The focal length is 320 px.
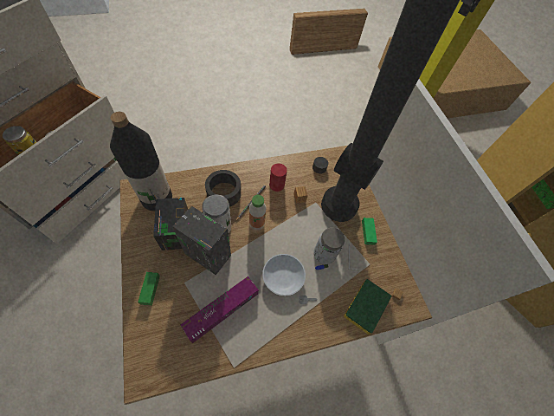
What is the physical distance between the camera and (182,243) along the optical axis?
0.76 m

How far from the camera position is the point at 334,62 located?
2.27 metres

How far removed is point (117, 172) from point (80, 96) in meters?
0.36

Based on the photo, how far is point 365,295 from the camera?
788 millimetres

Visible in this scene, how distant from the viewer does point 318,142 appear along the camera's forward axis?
187.8 cm

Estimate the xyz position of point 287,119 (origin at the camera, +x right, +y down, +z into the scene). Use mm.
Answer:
(67, -550, 1956)

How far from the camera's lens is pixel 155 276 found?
2.536 ft

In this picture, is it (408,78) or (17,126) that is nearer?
(408,78)

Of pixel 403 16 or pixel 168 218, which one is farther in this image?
pixel 168 218

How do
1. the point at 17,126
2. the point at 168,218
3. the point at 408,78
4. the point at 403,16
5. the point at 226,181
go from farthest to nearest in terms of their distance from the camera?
the point at 17,126, the point at 226,181, the point at 168,218, the point at 408,78, the point at 403,16

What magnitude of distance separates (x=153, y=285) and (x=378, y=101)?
0.64 meters

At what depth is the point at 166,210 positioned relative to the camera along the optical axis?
0.79 metres

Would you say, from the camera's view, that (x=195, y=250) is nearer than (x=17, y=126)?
Yes

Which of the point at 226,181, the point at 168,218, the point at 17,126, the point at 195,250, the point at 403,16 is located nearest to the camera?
the point at 403,16

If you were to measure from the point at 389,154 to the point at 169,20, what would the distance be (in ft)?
7.21

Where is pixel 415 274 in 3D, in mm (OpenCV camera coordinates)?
(431, 207, 985)

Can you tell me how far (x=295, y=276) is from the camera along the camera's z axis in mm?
817

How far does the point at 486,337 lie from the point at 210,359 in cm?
128.0

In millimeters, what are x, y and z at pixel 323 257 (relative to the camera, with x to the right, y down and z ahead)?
(119, 128, 809)

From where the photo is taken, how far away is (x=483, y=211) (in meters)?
0.69

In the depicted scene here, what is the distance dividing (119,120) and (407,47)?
0.54 m

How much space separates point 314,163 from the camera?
98.2 cm

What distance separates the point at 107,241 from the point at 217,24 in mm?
1836
